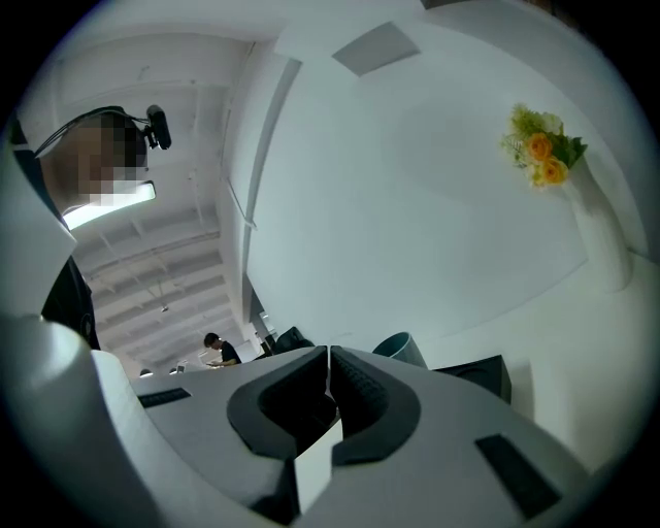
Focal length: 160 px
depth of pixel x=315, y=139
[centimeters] About 56.5 centimeters.
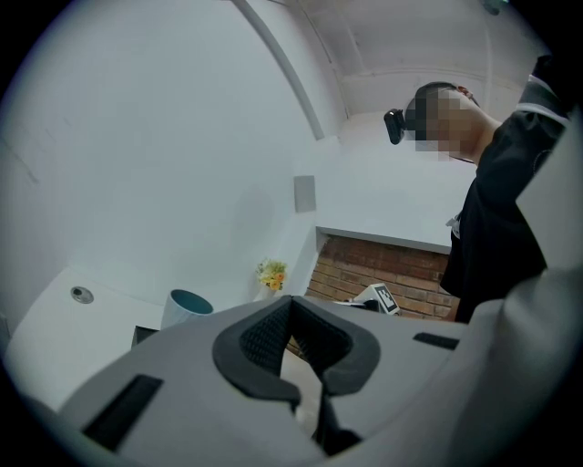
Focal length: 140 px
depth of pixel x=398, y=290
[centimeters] About 56.7 centimeters.
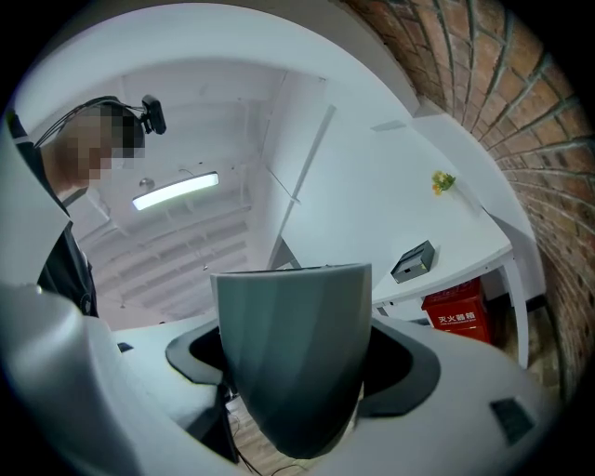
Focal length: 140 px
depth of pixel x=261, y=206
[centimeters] About 278.3 centimeters.
